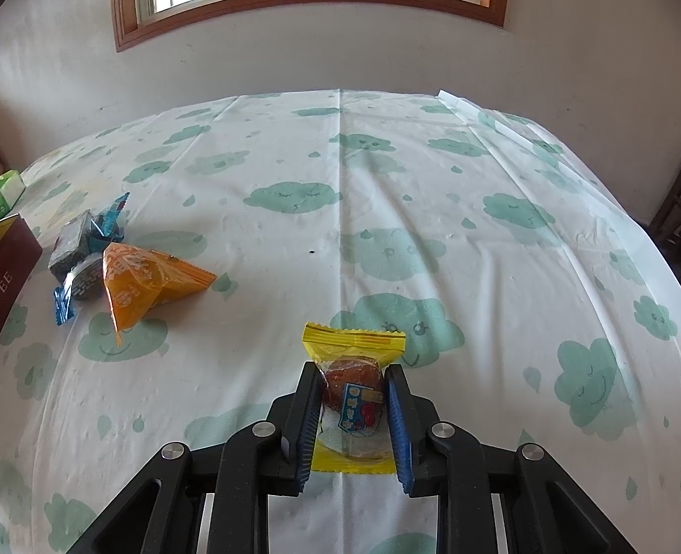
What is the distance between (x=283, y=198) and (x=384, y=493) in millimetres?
198

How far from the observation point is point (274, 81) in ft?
3.125

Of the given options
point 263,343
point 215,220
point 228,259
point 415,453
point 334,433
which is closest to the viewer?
point 415,453

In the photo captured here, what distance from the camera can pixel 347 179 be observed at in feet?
0.780

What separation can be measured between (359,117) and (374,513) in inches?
15.37

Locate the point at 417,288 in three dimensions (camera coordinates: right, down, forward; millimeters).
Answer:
(42, 6, 162)

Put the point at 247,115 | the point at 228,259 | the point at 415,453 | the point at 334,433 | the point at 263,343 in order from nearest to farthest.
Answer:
the point at 415,453, the point at 334,433, the point at 263,343, the point at 228,259, the point at 247,115

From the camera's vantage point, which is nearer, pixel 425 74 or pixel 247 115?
pixel 247 115

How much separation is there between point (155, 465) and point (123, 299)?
3.72 inches

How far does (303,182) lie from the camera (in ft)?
0.771

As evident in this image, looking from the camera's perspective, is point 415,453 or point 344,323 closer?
point 415,453

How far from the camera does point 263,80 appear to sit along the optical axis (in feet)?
3.113

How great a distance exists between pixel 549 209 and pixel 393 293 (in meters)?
0.189

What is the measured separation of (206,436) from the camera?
108 mm

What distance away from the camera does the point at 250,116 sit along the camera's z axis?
14.30 inches

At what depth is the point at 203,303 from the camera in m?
0.155

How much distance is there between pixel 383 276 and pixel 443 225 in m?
0.068

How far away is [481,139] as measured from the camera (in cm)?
32.2

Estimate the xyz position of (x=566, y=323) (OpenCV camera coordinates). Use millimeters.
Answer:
(137, 26, 144)

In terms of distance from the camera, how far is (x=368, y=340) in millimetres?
120

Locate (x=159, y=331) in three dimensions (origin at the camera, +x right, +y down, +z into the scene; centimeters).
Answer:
(-9.9, 2.8, 14.3)

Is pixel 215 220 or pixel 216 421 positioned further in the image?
pixel 215 220

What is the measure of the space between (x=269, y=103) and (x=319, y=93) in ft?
0.300
